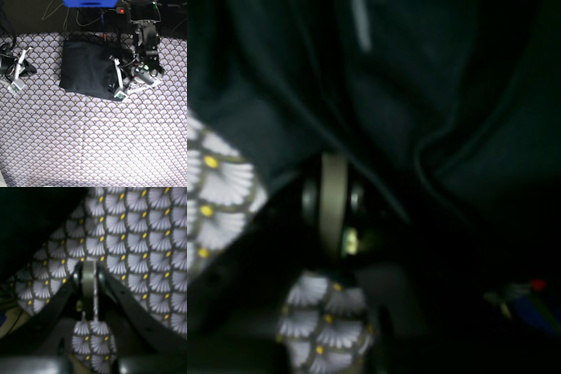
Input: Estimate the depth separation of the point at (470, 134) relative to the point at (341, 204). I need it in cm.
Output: By about 2.3 cm.
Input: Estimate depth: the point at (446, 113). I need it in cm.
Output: I'd say 11.4 cm.
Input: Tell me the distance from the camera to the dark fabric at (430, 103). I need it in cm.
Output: 11.3 cm or so.
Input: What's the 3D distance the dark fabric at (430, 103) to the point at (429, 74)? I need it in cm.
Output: Approximately 1.1 cm.
